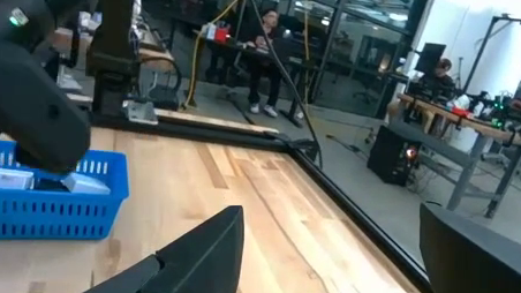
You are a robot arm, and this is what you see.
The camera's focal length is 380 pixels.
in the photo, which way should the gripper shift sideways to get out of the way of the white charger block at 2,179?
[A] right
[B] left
A
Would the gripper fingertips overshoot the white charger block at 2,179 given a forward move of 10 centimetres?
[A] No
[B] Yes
A
